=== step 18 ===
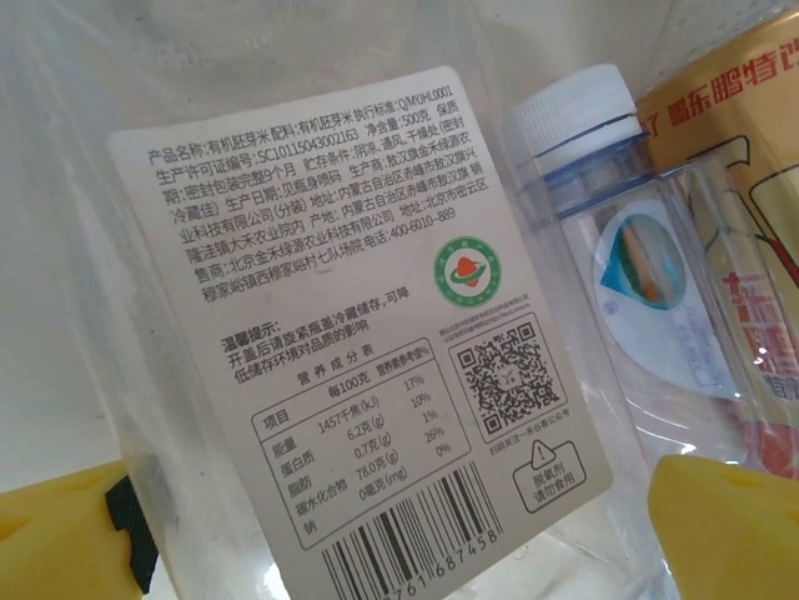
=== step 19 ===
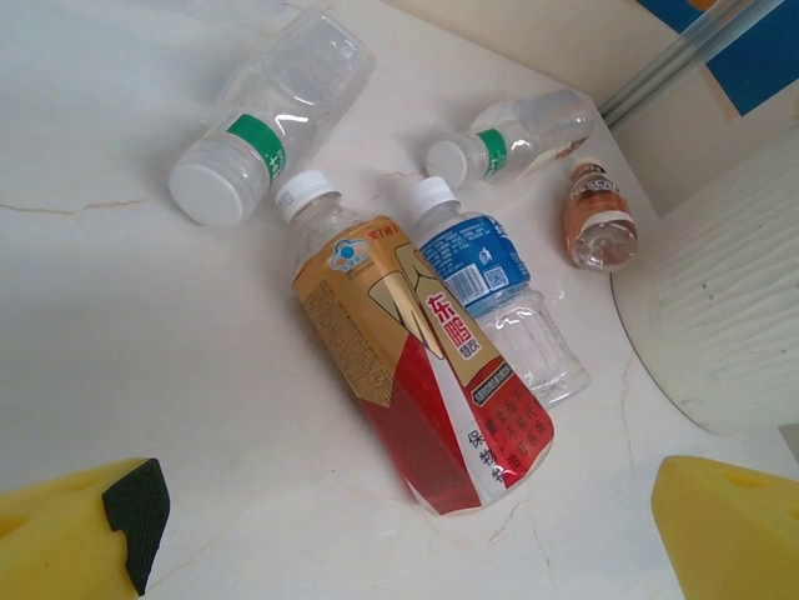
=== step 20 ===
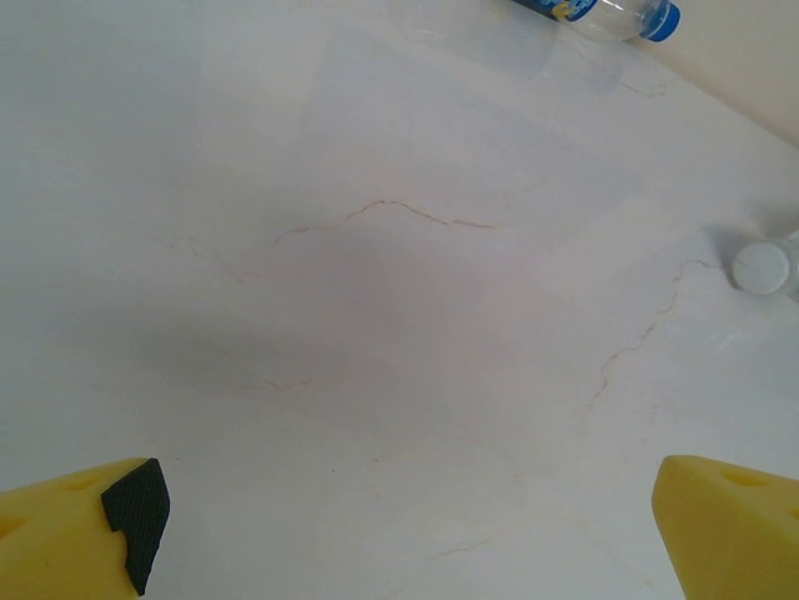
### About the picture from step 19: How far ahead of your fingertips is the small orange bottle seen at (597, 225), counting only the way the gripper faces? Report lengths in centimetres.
33.5 cm

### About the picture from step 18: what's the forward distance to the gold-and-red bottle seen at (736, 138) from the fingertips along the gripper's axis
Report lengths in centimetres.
4.5 cm

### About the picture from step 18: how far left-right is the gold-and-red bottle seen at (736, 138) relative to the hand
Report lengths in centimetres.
Right: 7.3 cm

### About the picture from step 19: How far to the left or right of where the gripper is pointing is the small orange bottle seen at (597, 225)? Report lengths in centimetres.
Right: 16.4 cm

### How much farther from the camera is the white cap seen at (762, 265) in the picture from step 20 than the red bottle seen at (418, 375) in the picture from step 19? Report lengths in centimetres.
12.7 cm

